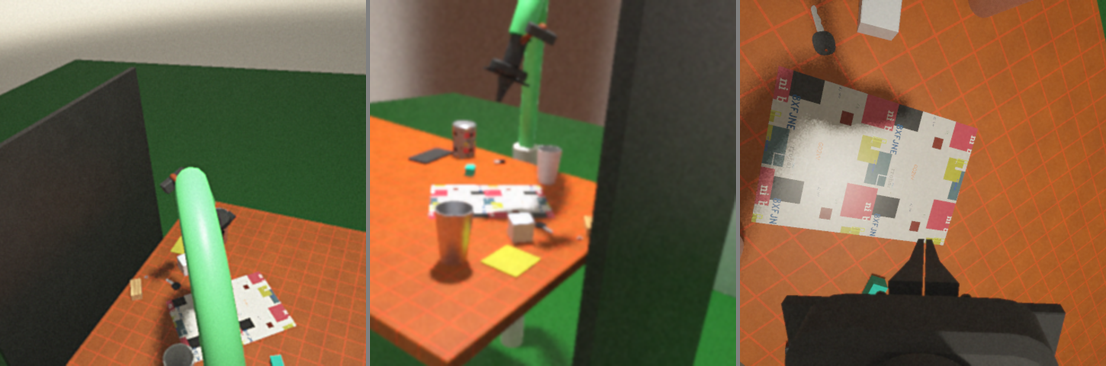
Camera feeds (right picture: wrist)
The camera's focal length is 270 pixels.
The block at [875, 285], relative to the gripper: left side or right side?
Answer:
Left
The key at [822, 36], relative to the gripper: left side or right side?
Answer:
Left
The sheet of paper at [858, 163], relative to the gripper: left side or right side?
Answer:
Left
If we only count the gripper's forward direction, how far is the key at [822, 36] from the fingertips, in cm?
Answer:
~23.3 cm
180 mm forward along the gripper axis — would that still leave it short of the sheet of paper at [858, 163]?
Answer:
Yep
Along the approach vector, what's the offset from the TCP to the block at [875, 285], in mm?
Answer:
~197 mm
